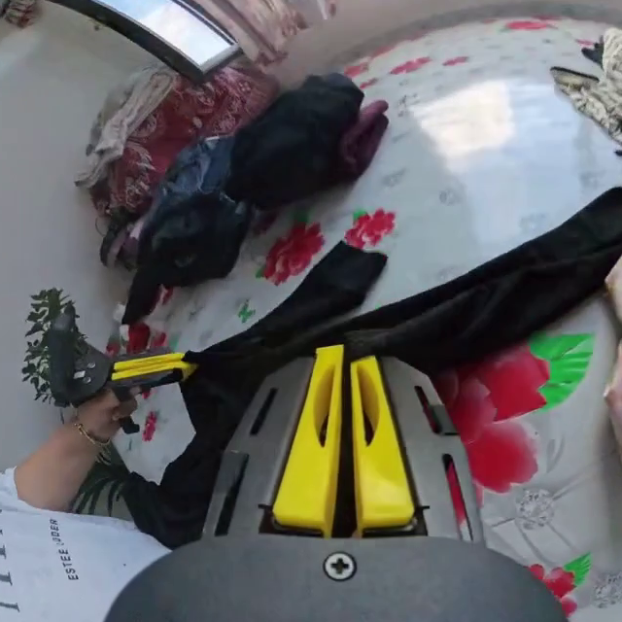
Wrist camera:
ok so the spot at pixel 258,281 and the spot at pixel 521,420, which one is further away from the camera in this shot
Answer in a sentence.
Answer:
In terms of distance to the camera, between the spot at pixel 258,281 and the spot at pixel 521,420 the larger belongs to the spot at pixel 258,281.
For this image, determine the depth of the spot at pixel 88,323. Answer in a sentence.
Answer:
The spot at pixel 88,323 is at a depth of 42 inches.
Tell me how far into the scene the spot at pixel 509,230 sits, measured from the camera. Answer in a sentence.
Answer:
The estimated depth of the spot at pixel 509,230 from the camera is 9 inches.
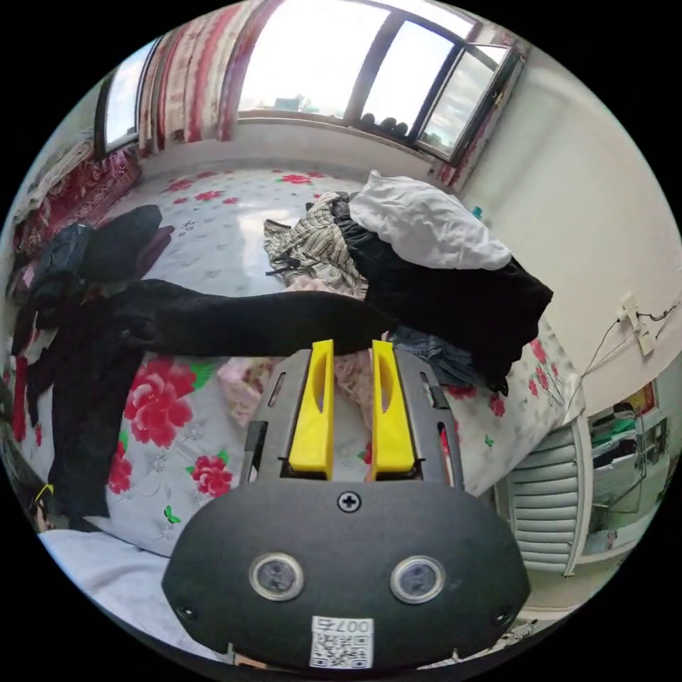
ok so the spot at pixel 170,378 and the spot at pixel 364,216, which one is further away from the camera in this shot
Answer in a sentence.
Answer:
In terms of distance to the camera, between the spot at pixel 170,378 and the spot at pixel 364,216 the larger belongs to the spot at pixel 364,216.
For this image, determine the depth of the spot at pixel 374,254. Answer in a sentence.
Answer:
The spot at pixel 374,254 is at a depth of 19 inches.
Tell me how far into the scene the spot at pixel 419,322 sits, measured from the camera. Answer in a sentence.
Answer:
The estimated depth of the spot at pixel 419,322 from the camera is 19 inches.
